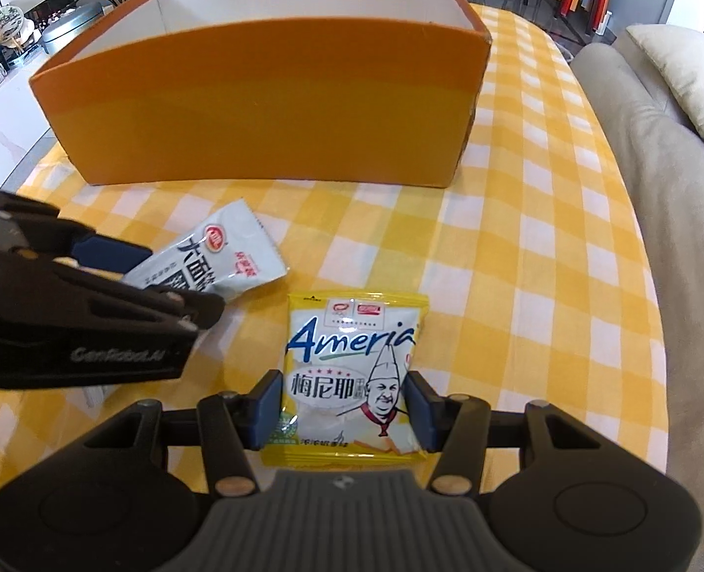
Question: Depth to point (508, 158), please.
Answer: about 26.0 cm

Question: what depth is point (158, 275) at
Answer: about 17.4 cm

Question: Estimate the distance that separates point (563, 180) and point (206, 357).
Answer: about 28.4 cm

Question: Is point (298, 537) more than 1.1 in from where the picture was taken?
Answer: yes

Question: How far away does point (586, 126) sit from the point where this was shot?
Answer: about 30.4 cm

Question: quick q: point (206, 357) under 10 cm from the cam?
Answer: no

